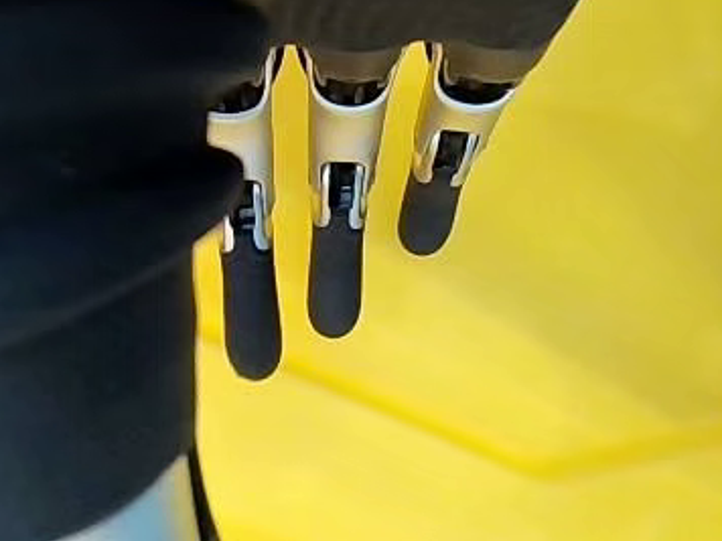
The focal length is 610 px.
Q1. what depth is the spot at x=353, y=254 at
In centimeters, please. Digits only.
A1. 15.6

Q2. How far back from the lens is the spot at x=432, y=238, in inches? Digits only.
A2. 6.2

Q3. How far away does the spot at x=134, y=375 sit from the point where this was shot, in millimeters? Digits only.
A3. 61

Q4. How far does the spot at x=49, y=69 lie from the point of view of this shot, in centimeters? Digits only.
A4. 4.2

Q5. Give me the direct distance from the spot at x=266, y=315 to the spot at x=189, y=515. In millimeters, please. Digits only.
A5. 82

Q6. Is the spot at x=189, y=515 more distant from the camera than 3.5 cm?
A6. yes

